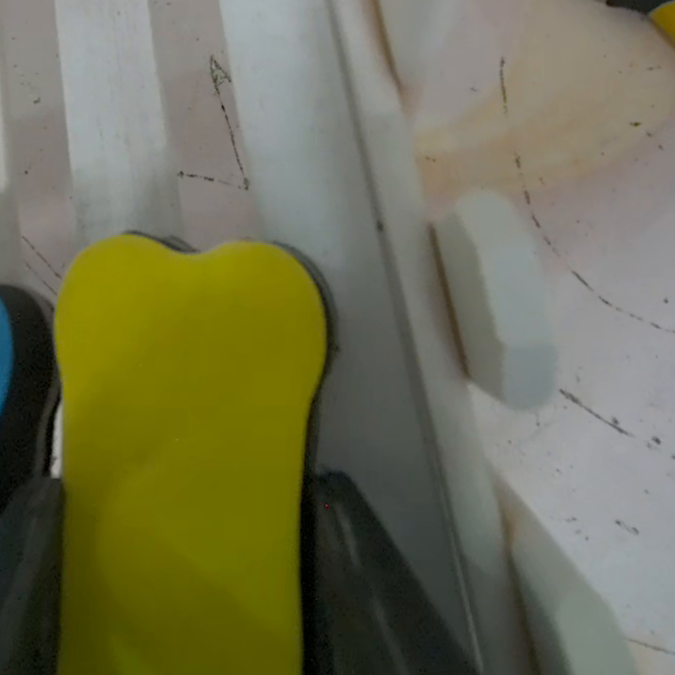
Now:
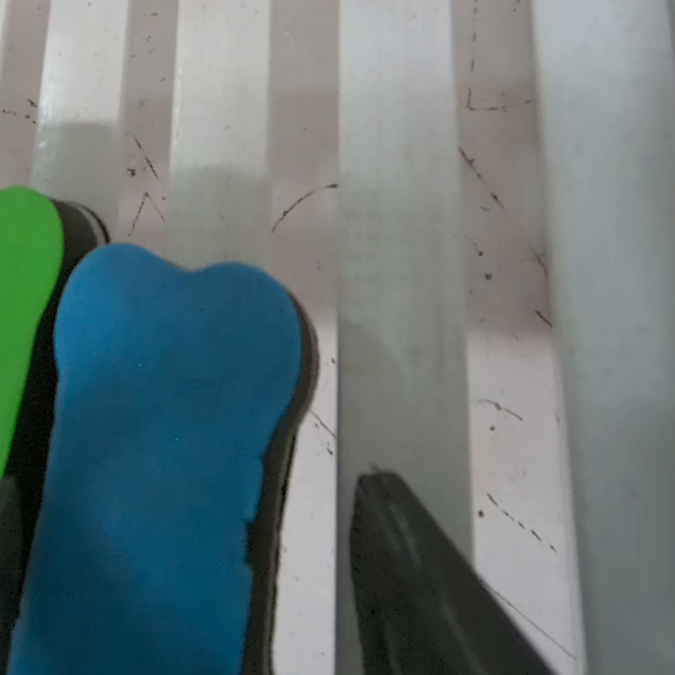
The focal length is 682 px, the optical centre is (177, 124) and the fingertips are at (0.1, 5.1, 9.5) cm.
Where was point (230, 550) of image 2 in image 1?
out of view
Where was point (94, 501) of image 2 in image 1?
out of view
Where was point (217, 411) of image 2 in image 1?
out of view
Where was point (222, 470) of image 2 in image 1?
out of view
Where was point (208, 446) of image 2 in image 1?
out of view
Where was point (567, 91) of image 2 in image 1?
[248, 56]
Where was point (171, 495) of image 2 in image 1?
out of view
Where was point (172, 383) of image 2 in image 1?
out of view
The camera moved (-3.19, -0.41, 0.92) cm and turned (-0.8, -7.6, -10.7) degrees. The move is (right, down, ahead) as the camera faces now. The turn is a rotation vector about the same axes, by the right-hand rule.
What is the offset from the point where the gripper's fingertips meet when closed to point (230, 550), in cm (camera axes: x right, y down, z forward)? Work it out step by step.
In image 1: out of view, so can't triangulate
Estimated depth ≈ 9.0 cm
Right of the camera ≈ 0.7 cm
Down from the camera ≈ 5.2 cm
Offset = (right, down, depth) − fingertips = (0.7, 5.2, 9.0) − (0.1, 5.1, 9.5) = (0.6, 0.1, -0.5) cm
Would closing now pinch that exact spot? yes
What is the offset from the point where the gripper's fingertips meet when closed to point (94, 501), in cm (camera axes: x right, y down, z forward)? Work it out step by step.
In image 1: out of view, so can't triangulate
Estimated depth ≈ 9.7 cm
Right of the camera ≈ -1.2 cm
Down from the camera ≈ 5.0 cm
Offset = (right, down, depth) − fingertips = (-1.2, 5.0, 9.7) − (0.1, 5.1, 9.5) = (-1.3, -0.1, 0.2) cm
Would closing now pinch that exact spot? yes
